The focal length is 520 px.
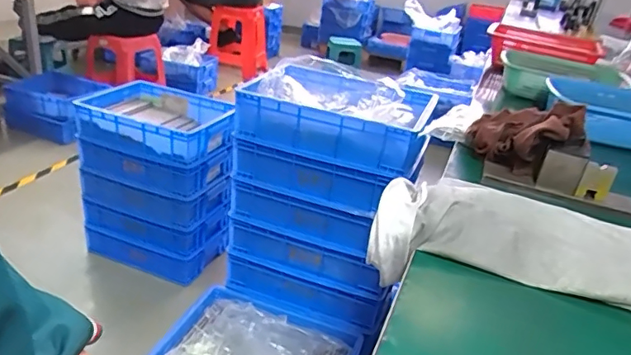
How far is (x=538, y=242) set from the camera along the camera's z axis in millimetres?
557

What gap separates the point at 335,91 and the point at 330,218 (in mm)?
318

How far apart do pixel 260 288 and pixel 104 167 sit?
1.974 feet

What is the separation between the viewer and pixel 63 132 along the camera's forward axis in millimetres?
2160

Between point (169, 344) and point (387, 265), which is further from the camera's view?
point (169, 344)

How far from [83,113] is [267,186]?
634 millimetres

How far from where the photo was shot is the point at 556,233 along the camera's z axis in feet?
1.90

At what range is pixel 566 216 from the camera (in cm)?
62.0

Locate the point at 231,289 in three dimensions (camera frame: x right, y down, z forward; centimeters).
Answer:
(-20.4, 27.2, 126.0)

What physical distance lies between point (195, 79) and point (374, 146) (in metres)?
2.02

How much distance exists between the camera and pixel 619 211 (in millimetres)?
694

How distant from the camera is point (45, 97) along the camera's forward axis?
2.17m

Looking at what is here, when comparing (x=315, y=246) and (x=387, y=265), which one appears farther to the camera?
(x=315, y=246)

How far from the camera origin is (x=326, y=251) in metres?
1.14

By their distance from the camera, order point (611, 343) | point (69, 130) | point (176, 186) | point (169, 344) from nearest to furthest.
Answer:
point (611, 343)
point (169, 344)
point (176, 186)
point (69, 130)

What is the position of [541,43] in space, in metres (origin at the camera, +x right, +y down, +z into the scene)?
(0.563, -0.334, 1.292)

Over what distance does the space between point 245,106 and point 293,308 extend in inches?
19.13

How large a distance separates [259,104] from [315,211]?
25.6 centimetres

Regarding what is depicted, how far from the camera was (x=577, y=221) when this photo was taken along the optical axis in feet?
2.04

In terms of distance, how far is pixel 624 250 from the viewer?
0.57 m

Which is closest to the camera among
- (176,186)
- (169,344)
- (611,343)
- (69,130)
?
(611,343)

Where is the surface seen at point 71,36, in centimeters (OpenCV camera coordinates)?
(-112.8, -65.1, 239.6)

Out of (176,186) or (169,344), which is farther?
(176,186)
